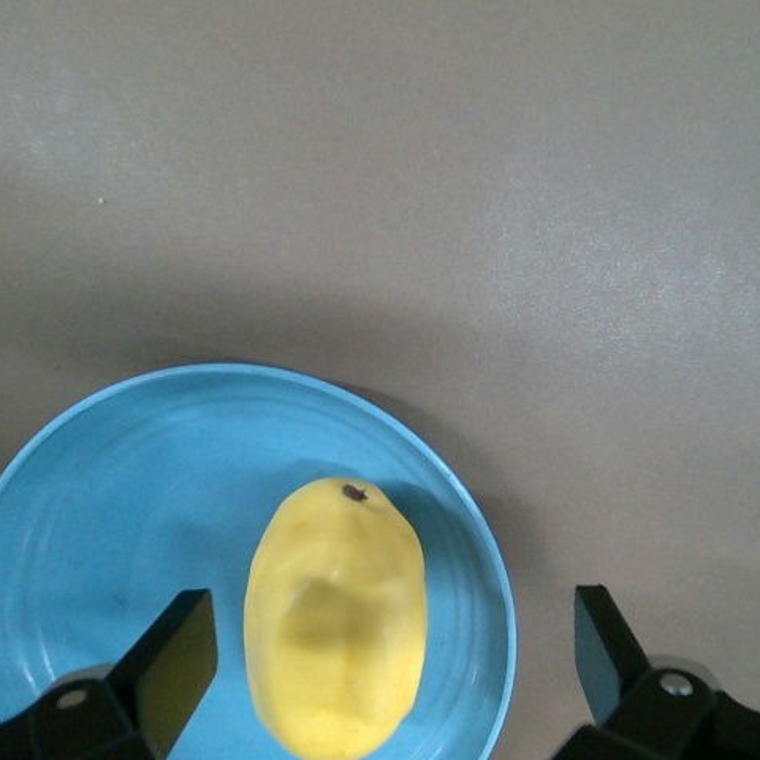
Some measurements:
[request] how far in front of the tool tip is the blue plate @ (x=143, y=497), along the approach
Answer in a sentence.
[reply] To be level with the blue plate @ (x=143, y=497), the gripper must still advance 6.5 cm.
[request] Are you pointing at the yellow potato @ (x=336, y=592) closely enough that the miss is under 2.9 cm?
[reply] yes
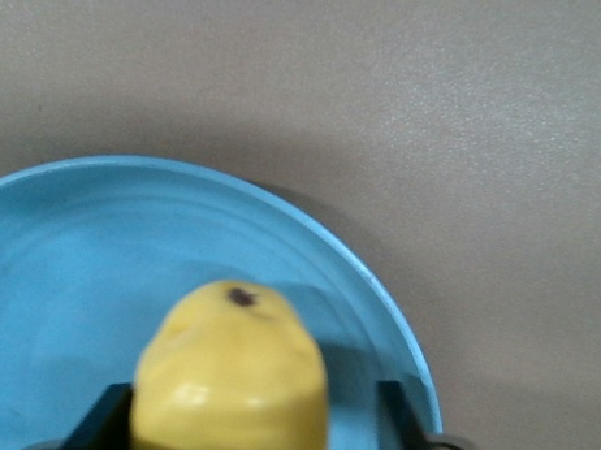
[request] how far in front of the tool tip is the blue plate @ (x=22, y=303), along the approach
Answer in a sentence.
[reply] To be level with the blue plate @ (x=22, y=303), the gripper must still advance 1.5 cm.
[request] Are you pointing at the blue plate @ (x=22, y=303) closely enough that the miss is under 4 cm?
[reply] no
